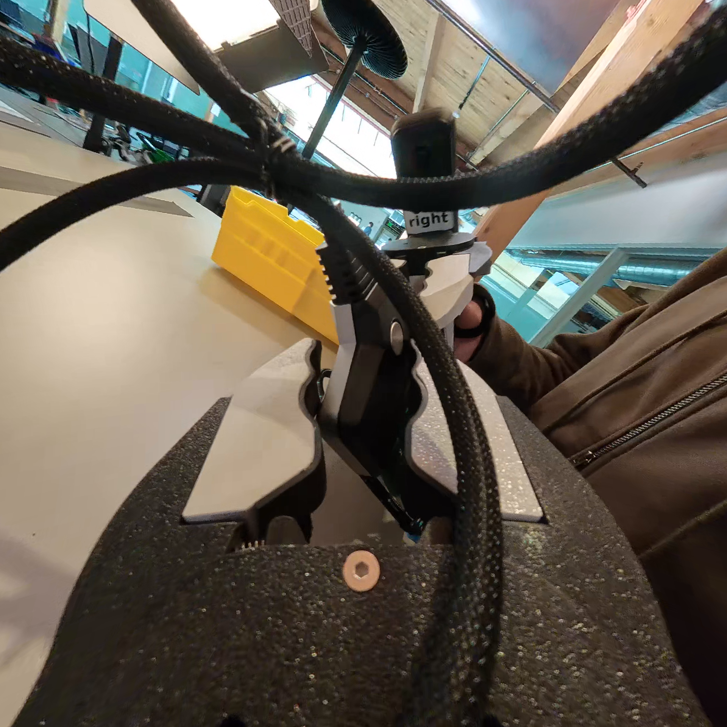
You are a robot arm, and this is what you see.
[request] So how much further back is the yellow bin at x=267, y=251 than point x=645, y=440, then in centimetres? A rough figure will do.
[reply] I'd say 19cm.
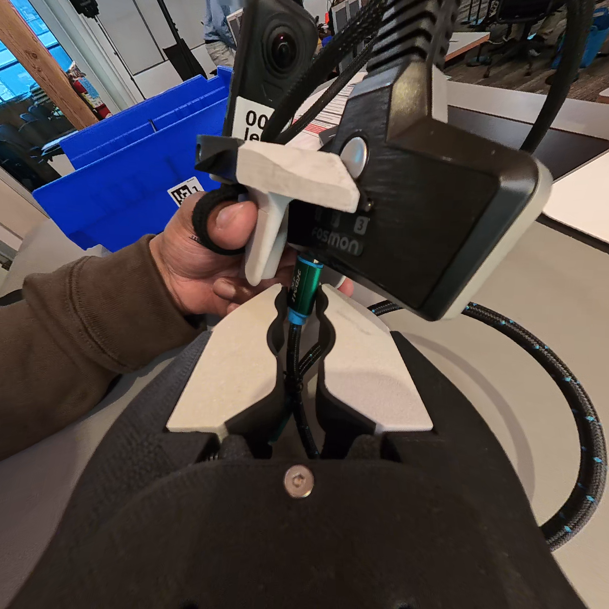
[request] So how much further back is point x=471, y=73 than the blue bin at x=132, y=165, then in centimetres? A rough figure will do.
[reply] I'd say 267cm.
